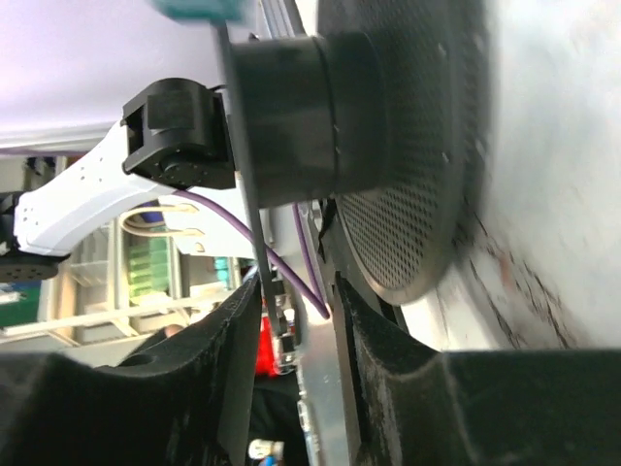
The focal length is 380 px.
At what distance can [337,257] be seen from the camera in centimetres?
31.6

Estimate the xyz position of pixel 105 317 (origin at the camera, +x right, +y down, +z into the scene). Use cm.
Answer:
(-115.9, 46.2, 210.7)

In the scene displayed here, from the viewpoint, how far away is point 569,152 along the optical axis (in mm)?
90

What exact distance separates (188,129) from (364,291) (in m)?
0.182

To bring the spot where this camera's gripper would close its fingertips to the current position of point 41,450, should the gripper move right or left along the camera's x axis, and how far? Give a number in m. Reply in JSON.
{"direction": "left", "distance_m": 0.020}

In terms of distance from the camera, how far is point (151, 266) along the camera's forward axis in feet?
7.366

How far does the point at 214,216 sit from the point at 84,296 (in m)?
1.896

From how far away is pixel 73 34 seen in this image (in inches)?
20.42

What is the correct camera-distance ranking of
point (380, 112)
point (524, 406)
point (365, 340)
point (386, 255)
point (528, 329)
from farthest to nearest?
point (386, 255), point (380, 112), point (528, 329), point (365, 340), point (524, 406)

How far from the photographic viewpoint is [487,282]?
0.128 meters

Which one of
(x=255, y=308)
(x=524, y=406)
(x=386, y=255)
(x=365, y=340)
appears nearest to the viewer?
(x=524, y=406)

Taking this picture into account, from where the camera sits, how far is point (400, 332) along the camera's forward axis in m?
0.090

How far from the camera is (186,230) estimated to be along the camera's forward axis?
723 mm

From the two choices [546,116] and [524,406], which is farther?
[546,116]

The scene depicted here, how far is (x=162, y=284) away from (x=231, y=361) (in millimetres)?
2316

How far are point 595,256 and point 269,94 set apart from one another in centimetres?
11.7

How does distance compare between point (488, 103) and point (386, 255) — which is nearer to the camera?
point (488, 103)

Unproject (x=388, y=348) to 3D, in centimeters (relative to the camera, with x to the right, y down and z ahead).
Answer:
(1.6, 2.4, 8.0)

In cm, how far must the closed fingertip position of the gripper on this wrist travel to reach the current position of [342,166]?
5.5

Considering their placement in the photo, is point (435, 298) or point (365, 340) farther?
point (435, 298)

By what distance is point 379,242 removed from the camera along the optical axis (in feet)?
0.646

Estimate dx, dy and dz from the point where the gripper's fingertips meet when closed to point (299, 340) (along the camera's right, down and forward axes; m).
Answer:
(-0.017, 0.155, 0.486)

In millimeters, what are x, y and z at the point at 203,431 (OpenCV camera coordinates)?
(-22, 39, 75)

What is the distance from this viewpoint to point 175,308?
85.80 inches

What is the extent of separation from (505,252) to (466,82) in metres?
0.054

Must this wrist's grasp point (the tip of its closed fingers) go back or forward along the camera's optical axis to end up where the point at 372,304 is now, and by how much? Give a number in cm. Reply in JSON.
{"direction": "forward", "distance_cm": 10.6}

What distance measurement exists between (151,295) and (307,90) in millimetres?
2299
